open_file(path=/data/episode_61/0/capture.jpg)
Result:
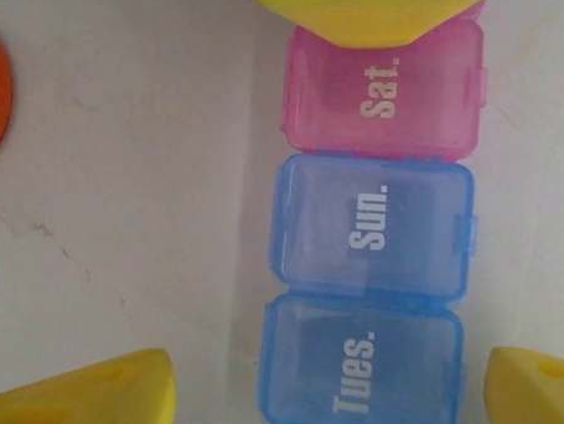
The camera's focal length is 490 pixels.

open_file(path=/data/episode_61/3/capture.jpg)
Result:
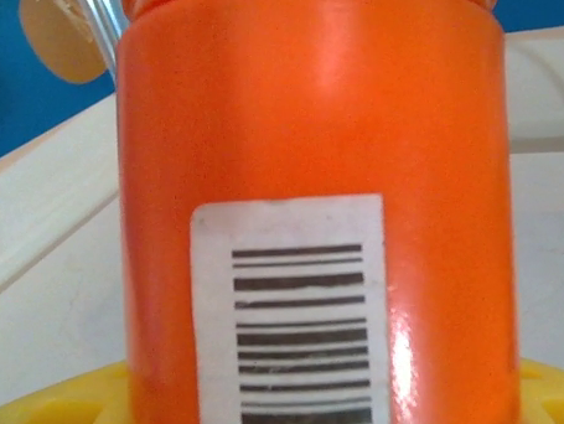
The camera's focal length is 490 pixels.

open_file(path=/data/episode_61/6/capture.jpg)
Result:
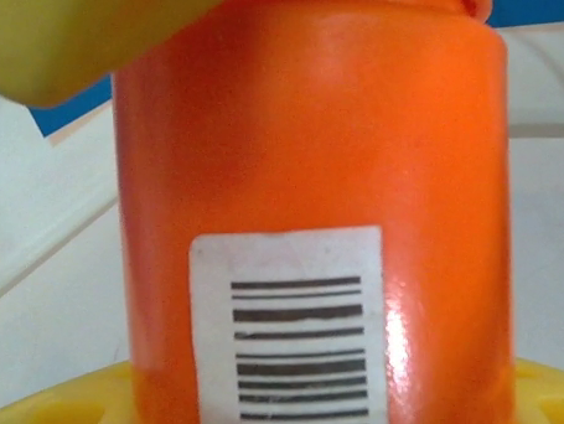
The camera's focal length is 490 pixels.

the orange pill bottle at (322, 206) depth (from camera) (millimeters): 51
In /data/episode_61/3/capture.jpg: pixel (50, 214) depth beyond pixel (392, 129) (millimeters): 616
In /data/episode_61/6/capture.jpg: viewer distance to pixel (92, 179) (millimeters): 720
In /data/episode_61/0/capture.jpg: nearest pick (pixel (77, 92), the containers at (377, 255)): containers at (377, 255)
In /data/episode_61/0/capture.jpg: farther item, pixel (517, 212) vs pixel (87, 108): pixel (87, 108)
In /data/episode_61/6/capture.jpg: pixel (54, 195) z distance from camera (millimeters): 669
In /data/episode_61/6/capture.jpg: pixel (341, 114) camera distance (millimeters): 50
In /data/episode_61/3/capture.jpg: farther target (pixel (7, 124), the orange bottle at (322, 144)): pixel (7, 124)
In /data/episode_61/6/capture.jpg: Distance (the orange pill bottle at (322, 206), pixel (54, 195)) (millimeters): 690
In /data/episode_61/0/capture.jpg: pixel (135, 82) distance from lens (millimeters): 135
